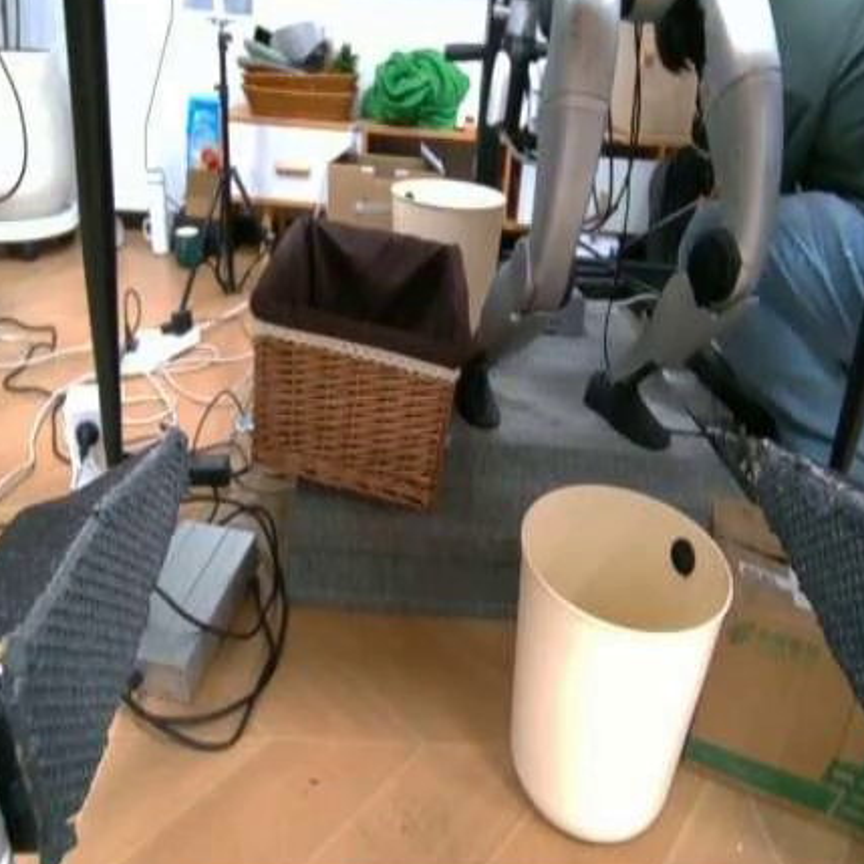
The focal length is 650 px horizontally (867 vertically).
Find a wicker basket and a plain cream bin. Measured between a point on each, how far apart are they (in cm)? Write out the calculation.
Wicker basket: at (353, 417), depth: about 99.5 cm
Plain cream bin: at (609, 762), depth: about 69.3 cm
Offset in the image plane: about 40.9 cm
Depth offset = 99.5 - 69.3 = 30.2 cm
Distance = sqrt(offset in the image plane^2 + depth offset^2) = sqrt(40.9^2 + 30.2^2) = 50.8 cm
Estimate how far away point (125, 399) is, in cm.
153.4
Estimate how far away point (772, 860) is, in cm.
75.2
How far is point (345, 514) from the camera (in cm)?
101.8
